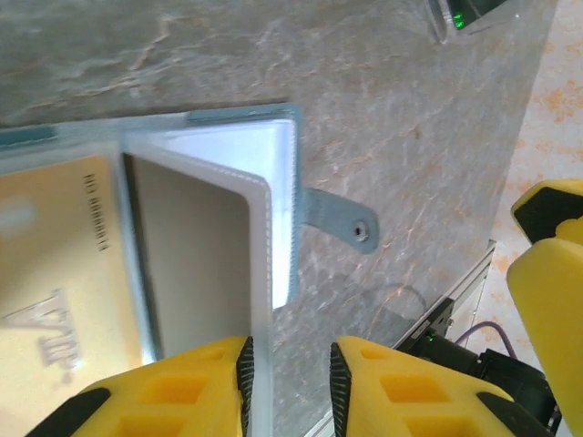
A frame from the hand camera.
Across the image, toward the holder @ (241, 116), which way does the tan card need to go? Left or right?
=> right
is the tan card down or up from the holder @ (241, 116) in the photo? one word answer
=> down
